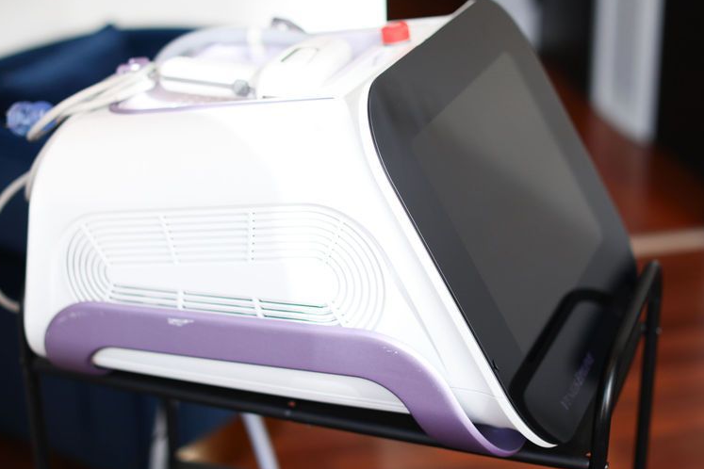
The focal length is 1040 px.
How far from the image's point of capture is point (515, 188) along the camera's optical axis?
1049 millimetres

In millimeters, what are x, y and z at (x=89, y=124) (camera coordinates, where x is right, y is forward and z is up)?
(-258, 1014, 108)

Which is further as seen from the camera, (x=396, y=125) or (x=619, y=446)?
(x=619, y=446)

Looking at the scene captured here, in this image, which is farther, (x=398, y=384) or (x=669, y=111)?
(x=669, y=111)

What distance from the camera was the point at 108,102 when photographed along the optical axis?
1.08 m

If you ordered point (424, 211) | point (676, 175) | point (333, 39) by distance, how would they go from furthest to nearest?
point (676, 175) > point (333, 39) > point (424, 211)

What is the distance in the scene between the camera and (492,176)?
1.01 m

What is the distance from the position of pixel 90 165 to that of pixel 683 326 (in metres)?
1.82

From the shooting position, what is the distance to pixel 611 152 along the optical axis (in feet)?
11.3

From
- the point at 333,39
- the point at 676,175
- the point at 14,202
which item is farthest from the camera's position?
the point at 676,175

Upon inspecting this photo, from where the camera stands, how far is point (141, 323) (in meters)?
1.02

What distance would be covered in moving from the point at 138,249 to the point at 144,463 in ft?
3.21

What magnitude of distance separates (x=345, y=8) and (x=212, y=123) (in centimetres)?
193

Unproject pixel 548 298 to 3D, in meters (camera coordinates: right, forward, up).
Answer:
(0.20, 1.04, -0.06)

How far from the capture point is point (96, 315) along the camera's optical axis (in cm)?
103

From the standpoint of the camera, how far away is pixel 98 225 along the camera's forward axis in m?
1.00

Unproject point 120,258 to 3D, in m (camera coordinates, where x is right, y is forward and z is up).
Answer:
(-0.22, 1.00, -0.02)

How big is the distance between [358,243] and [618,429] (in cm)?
138

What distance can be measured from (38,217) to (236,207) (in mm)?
224

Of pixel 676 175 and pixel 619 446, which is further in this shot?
pixel 676 175

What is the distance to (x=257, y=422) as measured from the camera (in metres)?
1.77

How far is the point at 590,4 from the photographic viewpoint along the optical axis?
380 centimetres

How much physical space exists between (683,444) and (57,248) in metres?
1.45
